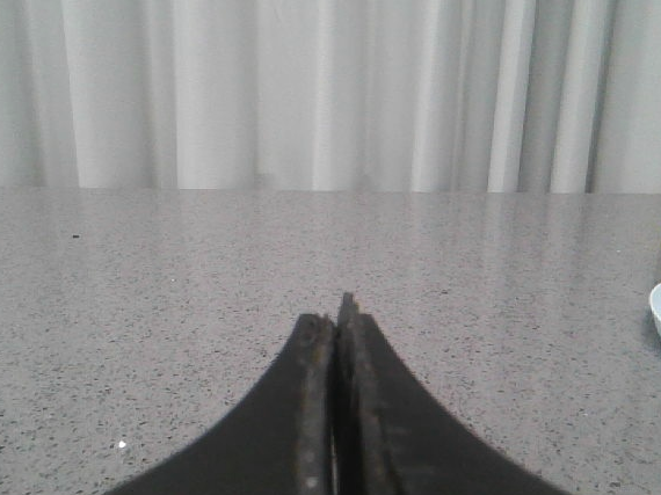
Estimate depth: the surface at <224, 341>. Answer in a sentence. Its depth is about 359 mm.
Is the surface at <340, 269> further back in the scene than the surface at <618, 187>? No.
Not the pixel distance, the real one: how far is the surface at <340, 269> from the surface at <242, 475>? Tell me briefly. Somewhere around 414 mm.
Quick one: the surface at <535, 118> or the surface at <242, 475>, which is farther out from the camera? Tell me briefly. the surface at <535, 118>
